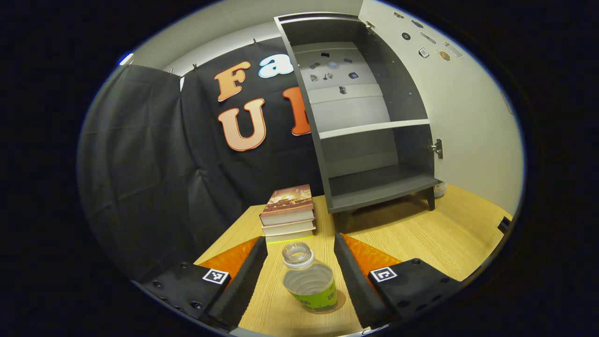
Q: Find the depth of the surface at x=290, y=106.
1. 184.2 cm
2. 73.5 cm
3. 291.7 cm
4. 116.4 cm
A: 2
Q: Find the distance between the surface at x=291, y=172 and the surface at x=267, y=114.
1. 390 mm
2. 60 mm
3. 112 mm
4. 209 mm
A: 1
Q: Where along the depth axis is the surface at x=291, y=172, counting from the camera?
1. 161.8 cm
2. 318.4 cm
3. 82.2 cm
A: 3
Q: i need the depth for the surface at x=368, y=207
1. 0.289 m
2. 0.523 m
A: 2
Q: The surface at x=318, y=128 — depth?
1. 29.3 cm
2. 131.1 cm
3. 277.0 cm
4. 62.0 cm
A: 4
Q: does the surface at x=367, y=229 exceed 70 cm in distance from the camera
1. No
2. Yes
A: 1
